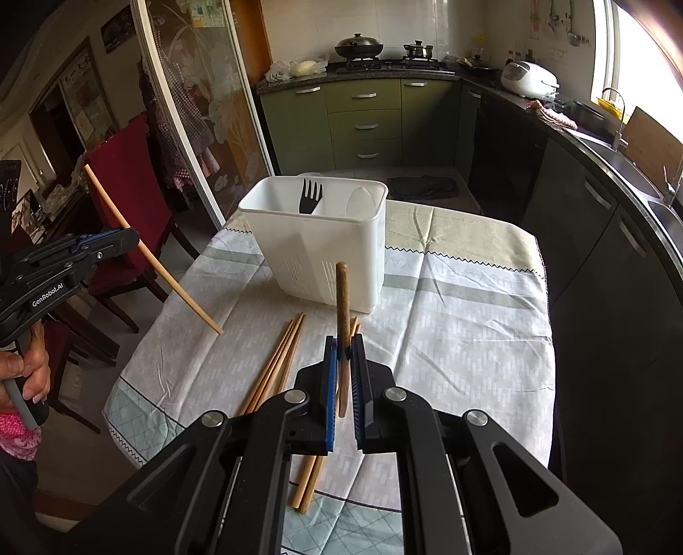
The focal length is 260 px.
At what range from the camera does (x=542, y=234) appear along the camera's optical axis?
2.651ft

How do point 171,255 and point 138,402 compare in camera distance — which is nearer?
point 138,402

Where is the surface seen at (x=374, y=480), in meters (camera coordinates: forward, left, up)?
(0.212, -0.036, -0.204)

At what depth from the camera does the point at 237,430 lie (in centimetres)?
7.0

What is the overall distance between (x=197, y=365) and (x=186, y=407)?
6.4 centimetres

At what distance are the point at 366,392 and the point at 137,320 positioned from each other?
1.782 metres

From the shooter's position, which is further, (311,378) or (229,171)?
(229,171)

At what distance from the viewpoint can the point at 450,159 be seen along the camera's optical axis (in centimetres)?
164.6

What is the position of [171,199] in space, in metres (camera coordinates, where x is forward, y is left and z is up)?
(1.893, 1.471, 0.724)

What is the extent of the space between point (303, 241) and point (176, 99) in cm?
93.6

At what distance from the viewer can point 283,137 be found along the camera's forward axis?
5.082 feet

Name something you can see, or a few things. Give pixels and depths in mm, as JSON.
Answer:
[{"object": "patterned tablecloth", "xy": [470, 333], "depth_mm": 298}, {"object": "white plastic utensil caddy", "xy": [325, 252], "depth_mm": 257}, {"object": "black plastic fork", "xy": [310, 195], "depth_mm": 279}, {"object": "loose tan wooden chopsticks", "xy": [278, 363], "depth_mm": 305}, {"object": "pale utensil", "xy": [361, 201], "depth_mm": 258}]

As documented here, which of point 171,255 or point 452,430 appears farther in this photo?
point 171,255

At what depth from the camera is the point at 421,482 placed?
0.046 metres

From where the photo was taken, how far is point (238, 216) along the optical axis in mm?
512

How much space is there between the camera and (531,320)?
11.38 inches

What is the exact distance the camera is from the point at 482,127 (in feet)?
3.612

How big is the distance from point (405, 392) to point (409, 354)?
0.228 meters
